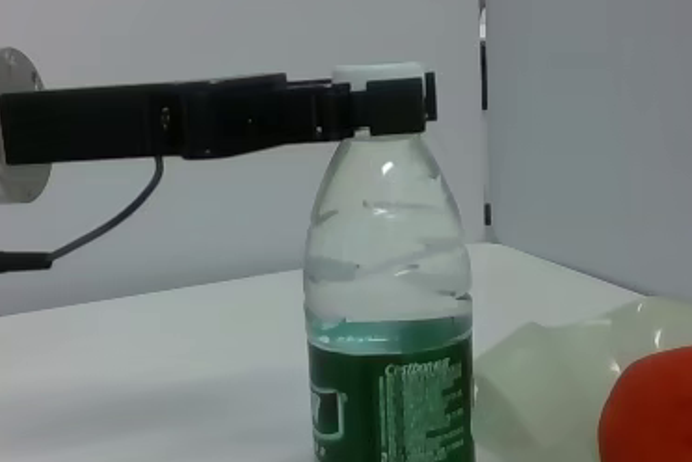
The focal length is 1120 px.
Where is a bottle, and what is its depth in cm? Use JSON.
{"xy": [387, 271], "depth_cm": 37.6}
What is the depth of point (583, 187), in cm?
78.6
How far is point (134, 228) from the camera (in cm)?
80.3
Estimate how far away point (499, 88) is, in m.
0.863
